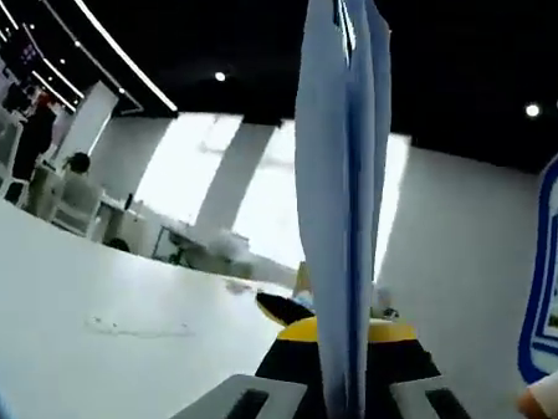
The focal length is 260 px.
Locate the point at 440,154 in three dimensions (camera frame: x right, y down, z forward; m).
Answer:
(1.747, -0.596, 2.429)

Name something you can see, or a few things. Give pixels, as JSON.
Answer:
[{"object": "smooth white table", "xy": [82, 328]}]

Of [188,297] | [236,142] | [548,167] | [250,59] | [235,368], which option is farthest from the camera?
[236,142]

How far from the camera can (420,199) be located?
2.377 m

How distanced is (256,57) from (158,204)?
262.0 centimetres

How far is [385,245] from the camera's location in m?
2.395

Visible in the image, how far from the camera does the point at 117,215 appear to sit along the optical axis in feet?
9.582

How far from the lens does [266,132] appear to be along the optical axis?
11.456 ft

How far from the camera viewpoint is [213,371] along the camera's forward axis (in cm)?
39.6

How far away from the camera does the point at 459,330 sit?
72.53 inches

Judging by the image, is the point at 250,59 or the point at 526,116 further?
the point at 250,59

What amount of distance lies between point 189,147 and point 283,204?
6.854 ft

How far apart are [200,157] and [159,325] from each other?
3.635 meters

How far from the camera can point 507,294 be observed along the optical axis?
170.0 cm

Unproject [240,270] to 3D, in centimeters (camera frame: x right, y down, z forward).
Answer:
(-42.8, 64.4, 274.4)

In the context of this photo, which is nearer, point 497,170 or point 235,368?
point 235,368

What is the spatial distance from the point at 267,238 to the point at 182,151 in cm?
226.6

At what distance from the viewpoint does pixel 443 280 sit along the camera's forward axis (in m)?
2.057
